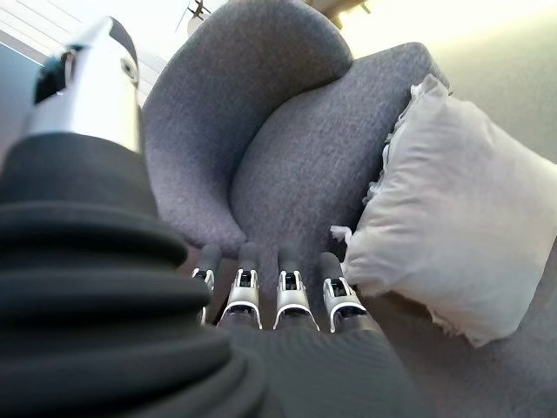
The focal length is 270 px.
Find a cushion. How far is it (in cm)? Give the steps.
Position in the image: (455, 234)
Edges: (423, 302), (501, 130)
Apparent span = √((501 − 423)² + (302 − 130)²) = 189 px
Real span ≈ 31.9 cm
Depth = focal length × real span ÷ apparent span = 270 × 31.9 ÷ 189 = 45.6 cm
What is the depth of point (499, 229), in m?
0.447
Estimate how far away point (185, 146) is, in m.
0.914
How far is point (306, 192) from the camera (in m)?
0.575
